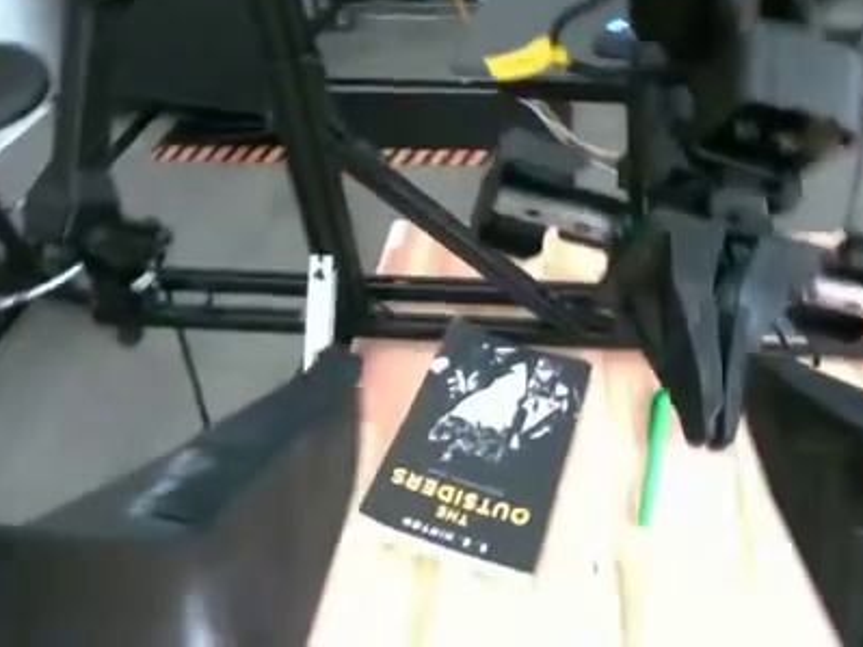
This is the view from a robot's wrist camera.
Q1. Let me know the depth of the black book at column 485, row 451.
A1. around 57.7 cm

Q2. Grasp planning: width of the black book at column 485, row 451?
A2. around 13.6 cm

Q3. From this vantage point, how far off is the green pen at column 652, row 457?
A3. around 58.0 cm

